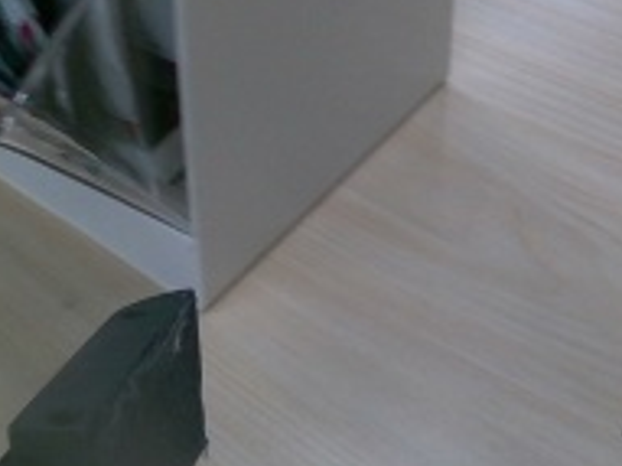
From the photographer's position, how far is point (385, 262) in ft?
0.666

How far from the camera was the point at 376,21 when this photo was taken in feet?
0.672

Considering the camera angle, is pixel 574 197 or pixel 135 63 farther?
pixel 574 197

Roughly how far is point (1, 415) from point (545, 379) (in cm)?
13.9

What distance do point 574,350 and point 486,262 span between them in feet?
0.119

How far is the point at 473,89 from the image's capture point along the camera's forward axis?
251mm

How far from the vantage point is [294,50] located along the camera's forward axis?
7.14 inches

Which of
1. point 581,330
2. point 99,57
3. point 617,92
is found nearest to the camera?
point 99,57

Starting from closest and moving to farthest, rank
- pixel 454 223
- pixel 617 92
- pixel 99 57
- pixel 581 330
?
pixel 99 57 < pixel 581 330 < pixel 454 223 < pixel 617 92

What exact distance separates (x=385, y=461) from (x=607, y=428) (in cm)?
5.4

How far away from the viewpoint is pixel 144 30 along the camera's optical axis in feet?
0.500

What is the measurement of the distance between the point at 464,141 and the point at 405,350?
83mm

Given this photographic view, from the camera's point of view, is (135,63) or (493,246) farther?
(493,246)

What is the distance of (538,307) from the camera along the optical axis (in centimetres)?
18.7

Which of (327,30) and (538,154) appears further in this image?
(538,154)

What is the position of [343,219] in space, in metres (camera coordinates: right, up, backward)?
(0.010, 0.004, -0.216)

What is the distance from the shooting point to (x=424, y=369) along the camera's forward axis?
0.178 metres

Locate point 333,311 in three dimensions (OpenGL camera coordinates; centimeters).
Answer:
(0.7, -2.2, -19.3)

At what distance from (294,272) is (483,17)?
0.463 feet

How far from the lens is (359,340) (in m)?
0.186

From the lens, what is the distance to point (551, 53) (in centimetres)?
26.1

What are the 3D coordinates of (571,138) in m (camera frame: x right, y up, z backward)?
(0.086, 0.031, -0.230)

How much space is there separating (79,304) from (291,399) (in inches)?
2.77
